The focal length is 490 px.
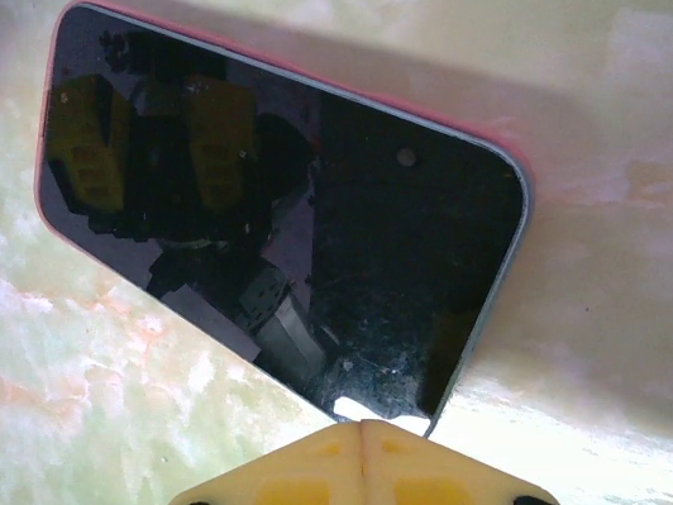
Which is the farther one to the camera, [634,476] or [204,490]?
[634,476]

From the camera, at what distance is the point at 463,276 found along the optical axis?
0.333 feet

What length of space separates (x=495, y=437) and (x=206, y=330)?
8.3cm

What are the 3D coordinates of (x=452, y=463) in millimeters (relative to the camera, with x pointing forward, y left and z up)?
(72, -17, -31)

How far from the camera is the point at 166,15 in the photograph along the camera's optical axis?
0.146 meters

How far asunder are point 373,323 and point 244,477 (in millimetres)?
50

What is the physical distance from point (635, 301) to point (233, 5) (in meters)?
0.125

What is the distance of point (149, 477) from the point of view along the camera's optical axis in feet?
0.584

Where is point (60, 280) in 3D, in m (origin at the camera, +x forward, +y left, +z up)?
(0.187, 0.104, -0.010)

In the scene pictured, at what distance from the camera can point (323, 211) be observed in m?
0.115

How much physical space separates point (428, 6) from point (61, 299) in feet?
0.537

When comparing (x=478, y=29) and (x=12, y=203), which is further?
(x=12, y=203)

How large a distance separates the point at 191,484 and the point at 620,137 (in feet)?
0.539

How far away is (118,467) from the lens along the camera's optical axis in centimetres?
18.6

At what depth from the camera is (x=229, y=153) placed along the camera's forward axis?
0.127 meters

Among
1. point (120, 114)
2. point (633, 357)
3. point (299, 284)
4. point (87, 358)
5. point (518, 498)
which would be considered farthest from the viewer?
point (87, 358)

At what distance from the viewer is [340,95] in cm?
10.9

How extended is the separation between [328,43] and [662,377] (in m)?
0.108

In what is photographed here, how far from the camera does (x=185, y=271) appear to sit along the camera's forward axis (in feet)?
0.464

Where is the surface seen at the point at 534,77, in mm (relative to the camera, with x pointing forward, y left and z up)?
(103, -42, 37)

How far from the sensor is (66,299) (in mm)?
186

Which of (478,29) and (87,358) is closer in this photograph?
(478,29)

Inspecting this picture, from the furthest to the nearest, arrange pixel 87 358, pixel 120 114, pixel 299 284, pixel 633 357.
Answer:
pixel 87 358, pixel 120 114, pixel 299 284, pixel 633 357
